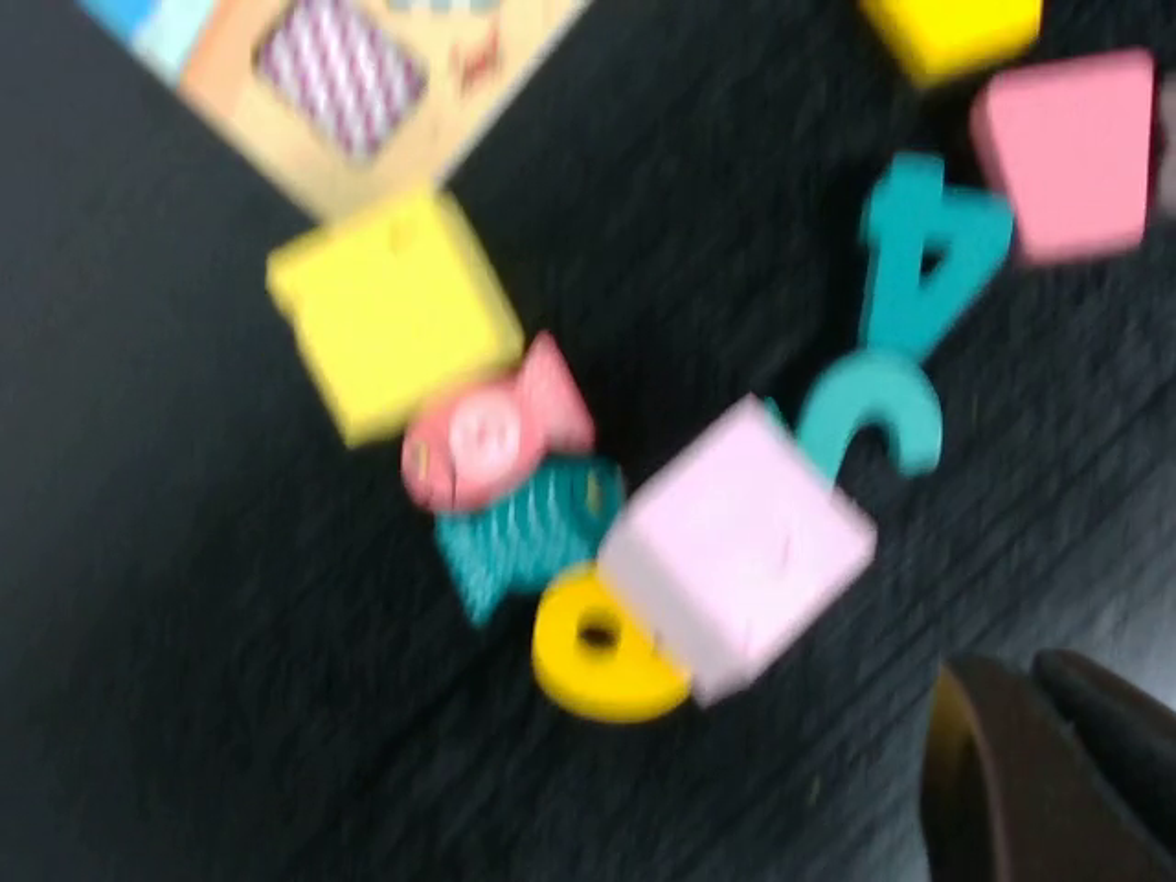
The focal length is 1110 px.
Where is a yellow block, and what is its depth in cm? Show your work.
Pixel: (394, 302)
Edges: (303, 357), (489, 264)
Size in pixels = √((489 - 303)² + (357 - 264)²) = 208 px
Actual size ≈ 4.3 cm
Depth = focal length · actual size / size in pixels = 1110 · 4.3 / 208 = 22.9 cm
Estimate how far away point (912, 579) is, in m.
0.254
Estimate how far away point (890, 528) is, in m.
0.255
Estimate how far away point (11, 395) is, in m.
0.268
